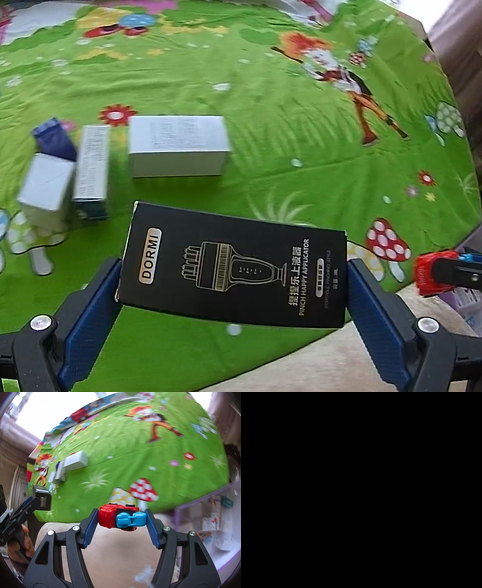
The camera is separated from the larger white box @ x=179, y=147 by 9.4 inches.
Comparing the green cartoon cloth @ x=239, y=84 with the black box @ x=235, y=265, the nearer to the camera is the black box.
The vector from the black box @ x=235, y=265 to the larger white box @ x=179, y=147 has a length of 6.2 inches.
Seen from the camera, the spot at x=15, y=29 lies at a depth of 12.1 inches.
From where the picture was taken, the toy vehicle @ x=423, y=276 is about 7.9 inches away.
